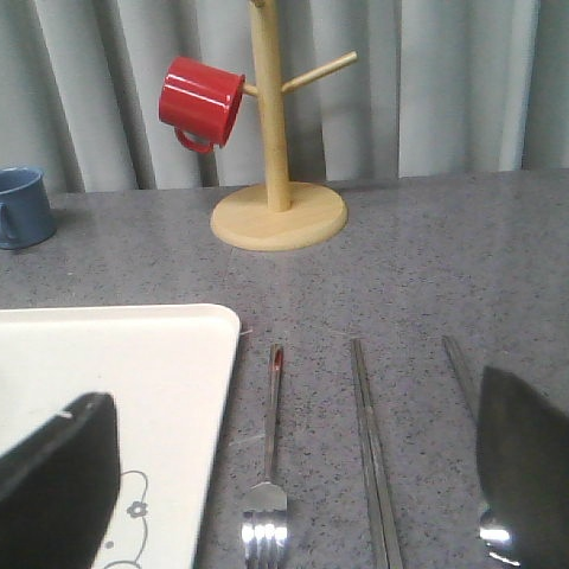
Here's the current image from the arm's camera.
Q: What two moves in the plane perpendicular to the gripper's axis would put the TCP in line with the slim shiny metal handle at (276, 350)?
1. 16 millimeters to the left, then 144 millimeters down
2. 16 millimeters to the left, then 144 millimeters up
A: 1
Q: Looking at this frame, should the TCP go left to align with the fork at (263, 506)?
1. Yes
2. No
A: 1
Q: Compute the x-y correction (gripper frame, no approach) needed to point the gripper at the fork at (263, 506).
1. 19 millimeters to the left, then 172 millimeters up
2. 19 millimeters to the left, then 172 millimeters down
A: 2
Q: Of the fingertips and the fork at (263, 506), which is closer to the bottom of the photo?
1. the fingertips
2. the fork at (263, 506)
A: 2
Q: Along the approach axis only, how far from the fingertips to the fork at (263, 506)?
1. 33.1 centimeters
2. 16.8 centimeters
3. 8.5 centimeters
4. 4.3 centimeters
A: 2
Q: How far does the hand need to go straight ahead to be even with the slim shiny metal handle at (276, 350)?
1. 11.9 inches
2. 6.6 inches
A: 1
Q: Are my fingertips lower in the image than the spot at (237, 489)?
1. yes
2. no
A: 2
